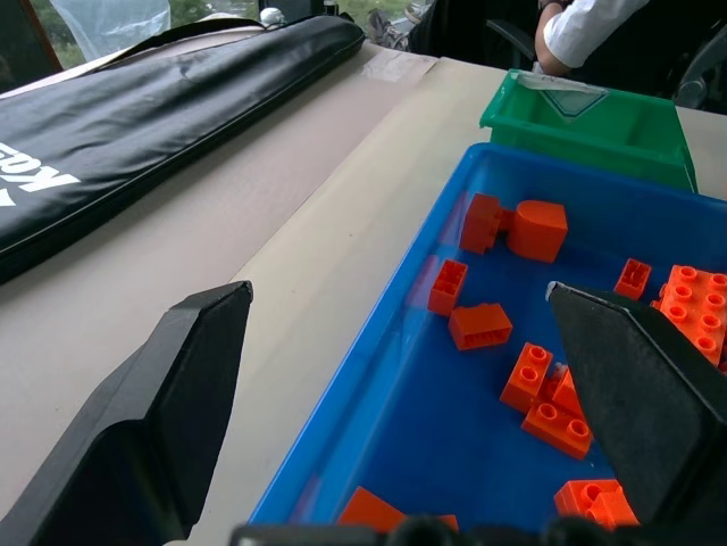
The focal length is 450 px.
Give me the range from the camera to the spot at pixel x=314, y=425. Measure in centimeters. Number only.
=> 16.1
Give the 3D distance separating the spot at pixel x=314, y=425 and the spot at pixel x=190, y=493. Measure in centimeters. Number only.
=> 9.4
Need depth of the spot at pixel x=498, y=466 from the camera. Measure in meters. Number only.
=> 0.207
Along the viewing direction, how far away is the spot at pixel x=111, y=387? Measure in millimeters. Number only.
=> 64
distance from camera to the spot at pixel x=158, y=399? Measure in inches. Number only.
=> 2.4
